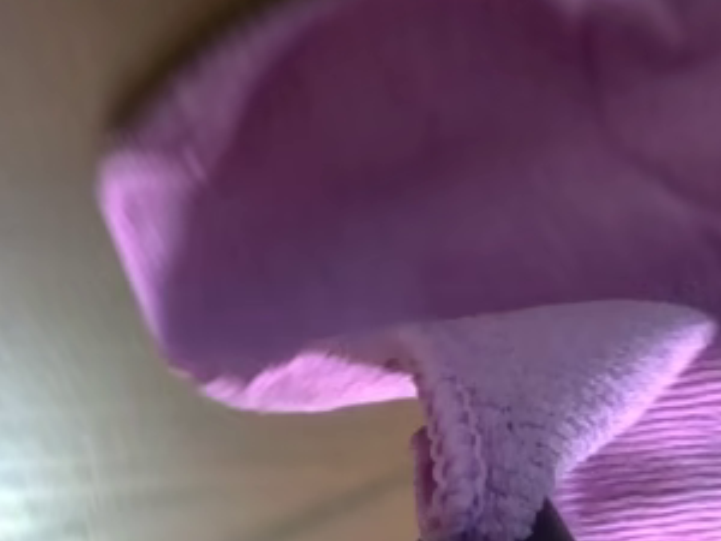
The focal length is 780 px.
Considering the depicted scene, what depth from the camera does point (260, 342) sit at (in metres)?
0.232

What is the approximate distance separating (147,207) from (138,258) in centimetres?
1.4

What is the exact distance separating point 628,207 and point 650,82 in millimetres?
45

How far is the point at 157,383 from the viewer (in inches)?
9.26

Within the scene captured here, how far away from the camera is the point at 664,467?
12.5cm

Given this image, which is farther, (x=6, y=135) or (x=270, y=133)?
(x=270, y=133)

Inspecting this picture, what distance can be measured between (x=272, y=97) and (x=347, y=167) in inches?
1.16

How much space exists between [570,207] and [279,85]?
99 millimetres

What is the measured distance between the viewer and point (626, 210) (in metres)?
0.246

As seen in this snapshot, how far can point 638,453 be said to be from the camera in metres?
0.122

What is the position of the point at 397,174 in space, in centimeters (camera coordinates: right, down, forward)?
(1.2, -2.9, 23.8)

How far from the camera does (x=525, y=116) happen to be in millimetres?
247

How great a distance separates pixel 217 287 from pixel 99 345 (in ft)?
0.112

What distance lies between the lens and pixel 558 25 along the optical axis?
9.69 inches

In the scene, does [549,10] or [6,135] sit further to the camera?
[549,10]

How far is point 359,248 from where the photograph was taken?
0.237m

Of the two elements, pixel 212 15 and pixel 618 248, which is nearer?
pixel 212 15

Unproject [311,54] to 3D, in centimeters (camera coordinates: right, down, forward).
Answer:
(-1.3, -6.0, 22.0)

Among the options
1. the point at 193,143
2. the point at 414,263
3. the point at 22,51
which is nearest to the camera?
the point at 22,51

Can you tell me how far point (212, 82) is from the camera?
0.696 feet

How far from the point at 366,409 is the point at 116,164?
0.115m

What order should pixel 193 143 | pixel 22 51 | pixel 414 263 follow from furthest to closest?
pixel 414 263
pixel 193 143
pixel 22 51

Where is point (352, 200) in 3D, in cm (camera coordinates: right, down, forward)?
(-0.2, -2.1, 23.5)
